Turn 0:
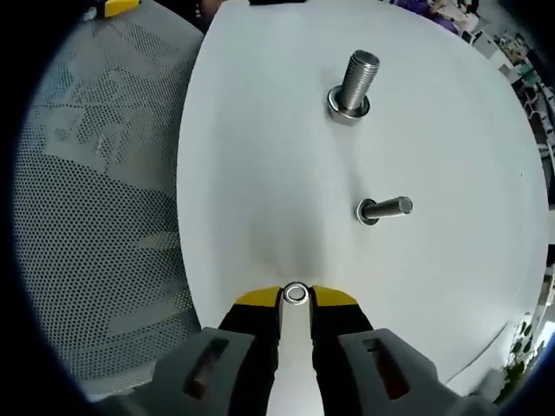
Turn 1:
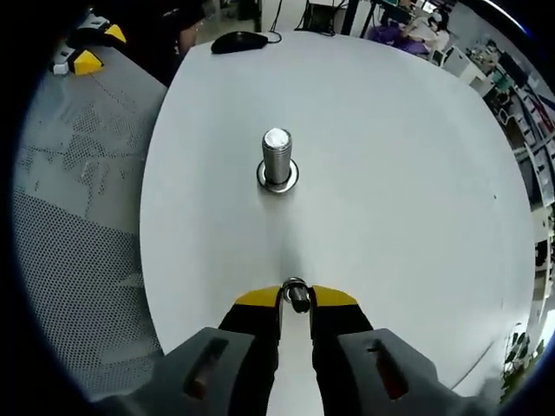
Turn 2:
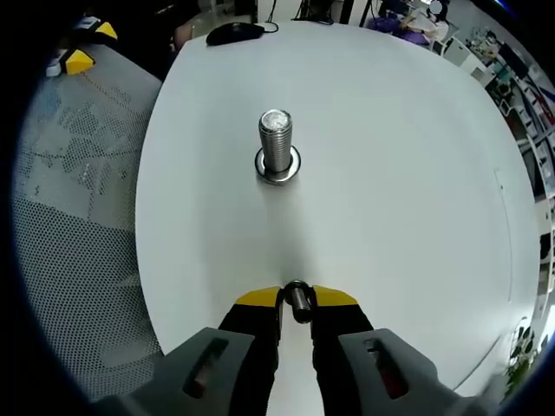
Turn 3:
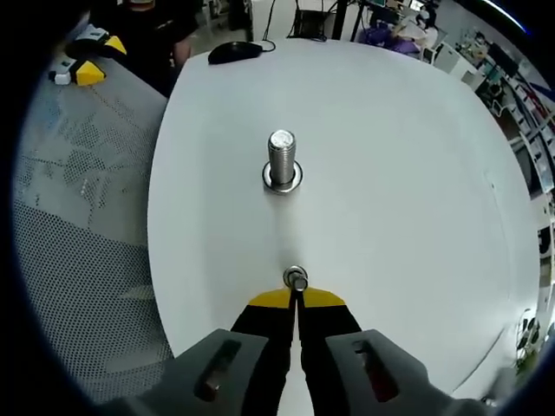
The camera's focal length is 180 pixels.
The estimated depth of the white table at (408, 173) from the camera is 190mm.
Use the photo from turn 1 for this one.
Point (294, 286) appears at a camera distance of 119mm.
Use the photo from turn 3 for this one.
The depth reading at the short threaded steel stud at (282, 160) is 130mm.
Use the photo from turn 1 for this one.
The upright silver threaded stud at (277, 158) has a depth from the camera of 120mm.
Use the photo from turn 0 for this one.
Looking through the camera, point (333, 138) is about 146mm away.
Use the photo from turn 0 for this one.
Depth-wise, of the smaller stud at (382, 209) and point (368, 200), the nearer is the smaller stud at (382, 209).
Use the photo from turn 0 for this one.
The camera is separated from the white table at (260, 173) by 146mm.
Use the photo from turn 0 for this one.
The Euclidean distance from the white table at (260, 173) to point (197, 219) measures 68mm.
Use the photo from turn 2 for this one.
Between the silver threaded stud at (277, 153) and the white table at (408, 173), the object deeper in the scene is the white table.
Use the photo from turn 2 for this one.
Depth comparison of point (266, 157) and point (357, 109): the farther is point (357, 109).
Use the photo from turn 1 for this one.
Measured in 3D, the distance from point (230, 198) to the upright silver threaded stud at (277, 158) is 73mm.
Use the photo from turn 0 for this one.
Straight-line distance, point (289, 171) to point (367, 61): 104mm.
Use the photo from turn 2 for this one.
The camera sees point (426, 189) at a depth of 159mm.
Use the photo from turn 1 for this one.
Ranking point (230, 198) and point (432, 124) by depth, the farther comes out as point (432, 124).
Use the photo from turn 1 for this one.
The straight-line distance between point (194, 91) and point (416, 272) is 384mm.
